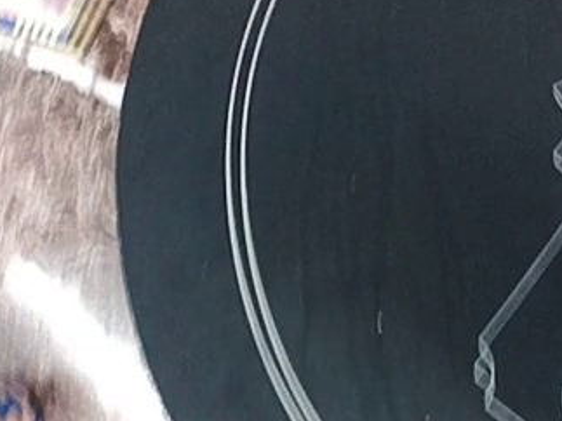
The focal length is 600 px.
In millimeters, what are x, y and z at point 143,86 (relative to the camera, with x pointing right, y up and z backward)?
(-54, 49, -227)

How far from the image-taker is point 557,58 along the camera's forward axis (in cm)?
20.2

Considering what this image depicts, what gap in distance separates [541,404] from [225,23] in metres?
0.18

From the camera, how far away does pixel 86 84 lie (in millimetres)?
234

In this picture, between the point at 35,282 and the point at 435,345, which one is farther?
the point at 35,282

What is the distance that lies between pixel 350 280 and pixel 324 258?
0.01 meters

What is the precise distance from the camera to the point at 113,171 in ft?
0.74

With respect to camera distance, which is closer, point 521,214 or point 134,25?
point 521,214

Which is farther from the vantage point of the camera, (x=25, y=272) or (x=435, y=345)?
(x=25, y=272)

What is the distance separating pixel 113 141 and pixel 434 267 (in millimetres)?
131

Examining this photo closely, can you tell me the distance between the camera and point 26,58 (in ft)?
0.79

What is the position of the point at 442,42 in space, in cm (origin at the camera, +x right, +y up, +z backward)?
(5.8, 6.3, -21.0)

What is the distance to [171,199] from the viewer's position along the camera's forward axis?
0.22 metres

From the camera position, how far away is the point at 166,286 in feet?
0.71

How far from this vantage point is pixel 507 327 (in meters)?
0.19

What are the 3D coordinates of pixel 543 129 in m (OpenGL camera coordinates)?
(0.094, 0.031, -0.200)

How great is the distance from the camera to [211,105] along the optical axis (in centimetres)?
22.1

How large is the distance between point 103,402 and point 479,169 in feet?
0.55

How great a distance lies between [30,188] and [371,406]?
0.525 ft

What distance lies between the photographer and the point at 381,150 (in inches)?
8.21
